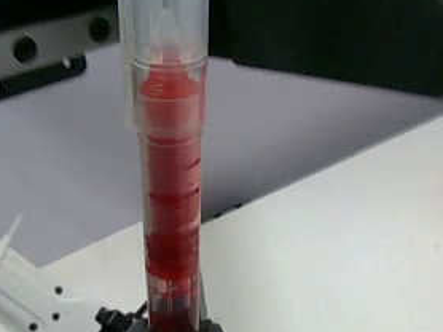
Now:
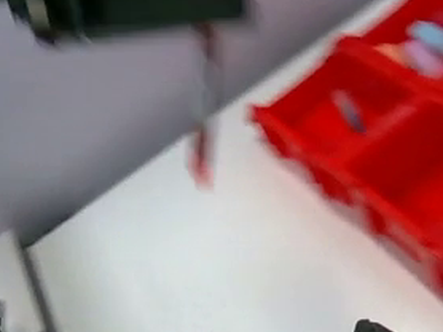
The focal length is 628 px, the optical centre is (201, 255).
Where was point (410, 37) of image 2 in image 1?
out of view
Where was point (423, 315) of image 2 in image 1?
out of view
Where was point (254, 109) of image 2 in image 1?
out of view
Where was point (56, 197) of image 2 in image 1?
[234, 180]
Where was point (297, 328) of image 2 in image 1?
out of view
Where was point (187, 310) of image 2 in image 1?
out of view
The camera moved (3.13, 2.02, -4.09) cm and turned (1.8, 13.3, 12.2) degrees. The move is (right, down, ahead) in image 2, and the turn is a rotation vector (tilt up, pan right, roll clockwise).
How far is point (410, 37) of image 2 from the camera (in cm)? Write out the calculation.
Same point in image 1: out of view, so can't triangulate
Depth by eye ≈ 71.3 cm
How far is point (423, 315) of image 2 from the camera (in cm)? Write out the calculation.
Same point in image 1: out of view, so can't triangulate
Depth by eye ≈ 53.5 cm
